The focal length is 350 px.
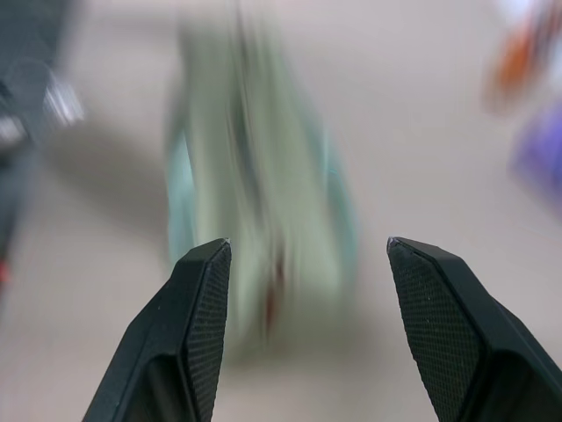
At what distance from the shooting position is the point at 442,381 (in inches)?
2.80

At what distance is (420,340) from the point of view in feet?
0.267

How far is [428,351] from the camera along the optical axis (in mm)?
77

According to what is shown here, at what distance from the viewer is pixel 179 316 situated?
0.214ft

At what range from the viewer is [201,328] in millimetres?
69

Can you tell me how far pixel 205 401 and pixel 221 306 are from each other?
0.073 ft

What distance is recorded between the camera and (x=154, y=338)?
6.2 cm

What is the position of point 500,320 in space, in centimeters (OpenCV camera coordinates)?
(4.1, 2.0, 6.3)

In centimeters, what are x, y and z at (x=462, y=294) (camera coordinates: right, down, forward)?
(3.6, 1.7, 6.8)

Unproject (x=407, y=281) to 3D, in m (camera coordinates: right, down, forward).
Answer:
(0.034, 0.019, 0.091)

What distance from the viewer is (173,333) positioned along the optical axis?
0.062m

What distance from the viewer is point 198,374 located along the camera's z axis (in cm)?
6.6

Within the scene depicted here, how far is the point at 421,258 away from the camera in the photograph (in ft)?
0.268
